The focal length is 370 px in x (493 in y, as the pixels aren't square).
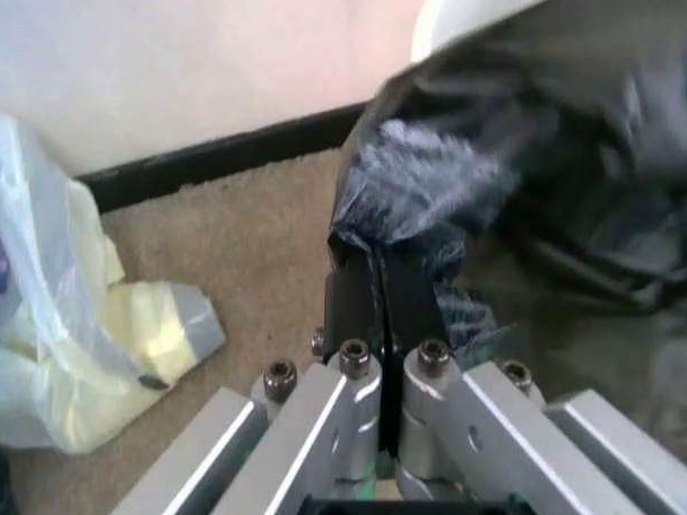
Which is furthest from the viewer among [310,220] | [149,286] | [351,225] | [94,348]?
[310,220]

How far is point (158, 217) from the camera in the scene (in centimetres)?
50.0

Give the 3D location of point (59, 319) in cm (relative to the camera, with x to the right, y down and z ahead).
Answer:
(-24.3, 3.9, 30.7)

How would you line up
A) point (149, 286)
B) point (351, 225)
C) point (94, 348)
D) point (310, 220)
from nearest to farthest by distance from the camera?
point (351, 225)
point (94, 348)
point (149, 286)
point (310, 220)

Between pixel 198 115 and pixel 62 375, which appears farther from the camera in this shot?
pixel 198 115

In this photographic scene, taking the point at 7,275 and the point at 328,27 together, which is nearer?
the point at 7,275

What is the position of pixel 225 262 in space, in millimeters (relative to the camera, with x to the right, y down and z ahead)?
(-155, 5, 478)

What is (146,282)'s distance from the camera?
18.12 inches

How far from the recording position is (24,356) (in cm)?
32.8

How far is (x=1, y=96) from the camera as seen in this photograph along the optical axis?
0.381 metres

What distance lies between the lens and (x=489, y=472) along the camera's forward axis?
7.4 cm

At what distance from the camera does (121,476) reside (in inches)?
14.65

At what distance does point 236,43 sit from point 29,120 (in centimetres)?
24.1

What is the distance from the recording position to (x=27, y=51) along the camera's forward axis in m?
0.364

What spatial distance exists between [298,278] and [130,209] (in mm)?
250

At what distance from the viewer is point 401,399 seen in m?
0.096

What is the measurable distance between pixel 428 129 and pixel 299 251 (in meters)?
0.372

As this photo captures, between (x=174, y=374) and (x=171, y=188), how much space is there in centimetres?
21.7

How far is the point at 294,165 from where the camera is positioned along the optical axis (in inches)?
21.59

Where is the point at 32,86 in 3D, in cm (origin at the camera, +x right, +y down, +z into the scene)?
(-33.4, -13.7, 38.5)

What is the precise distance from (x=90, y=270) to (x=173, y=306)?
8.2 centimetres

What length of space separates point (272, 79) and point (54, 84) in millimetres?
239
